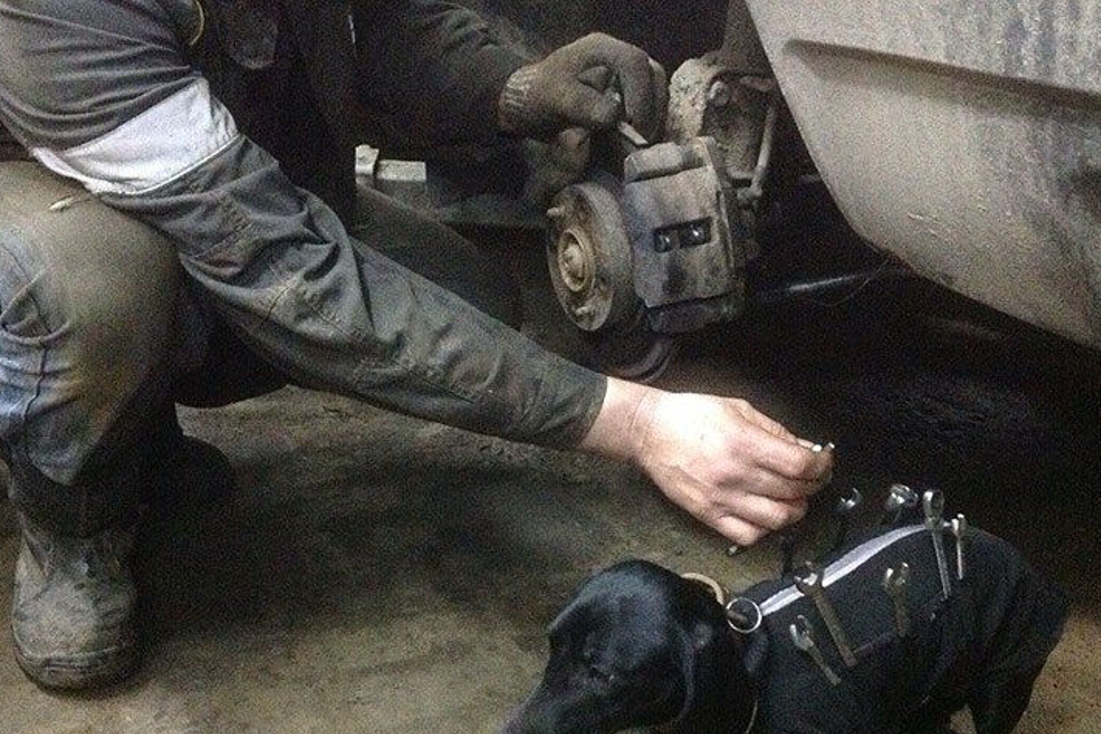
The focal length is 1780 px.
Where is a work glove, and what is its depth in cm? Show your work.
Location: (586, 90)
Edge pixels: (499, 101), (665, 79)
Size in pixels = sqrt((665 - 499)**2 + (101 - 79)**2) = 167 px
Physical size ~ 16.7 cm
Depth = focal length * physical size / size in pixels = 1780 * 16.7 / 167 = 178.0 cm
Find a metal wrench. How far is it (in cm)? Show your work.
Location: (937, 535)
Edge pixels: (931, 491), (946, 598)
Size in pixels = sqrt((946 - 931)**2 + (598 - 491)**2) = 108 px
Physical size ~ 8.6 cm
Depth = focal length * physical size / size in pixels = 1780 * 8.6 / 108 = 141.7 cm
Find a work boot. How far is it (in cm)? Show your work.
Location: (75, 607)
Edge pixels: (72, 536), (79, 689)
Size in pixels = sqrt((79 - 72)**2 + (689 - 536)**2) = 153 px
Physical size ~ 14.0 cm
Depth = focal length * physical size / size in pixels = 1780 * 14.0 / 153 = 162.9 cm
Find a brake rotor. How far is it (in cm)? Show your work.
Location: (590, 257)
Edge pixels: (576, 185), (604, 330)
Size in pixels = sqrt((604 - 576)**2 + (330 - 185)**2) = 148 px
Physical size ~ 14.9 cm
Depth = focal length * physical size / size in pixels = 1780 * 14.9 / 148 = 179.2 cm
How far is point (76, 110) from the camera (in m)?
1.396
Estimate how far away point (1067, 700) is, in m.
1.640
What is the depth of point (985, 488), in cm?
197.9
